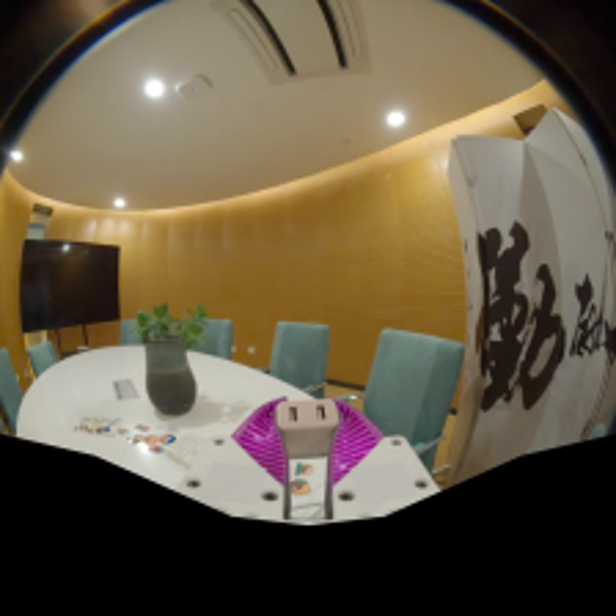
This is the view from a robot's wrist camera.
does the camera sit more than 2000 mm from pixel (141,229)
yes
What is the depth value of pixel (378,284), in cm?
Depth: 247.1 cm.
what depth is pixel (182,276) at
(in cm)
About 344.5 cm from the camera.
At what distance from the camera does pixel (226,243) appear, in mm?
Roughly 3510 mm.
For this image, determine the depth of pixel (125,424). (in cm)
Pixel (125,424) sits about 55.4 cm away.
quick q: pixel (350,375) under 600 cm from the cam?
yes
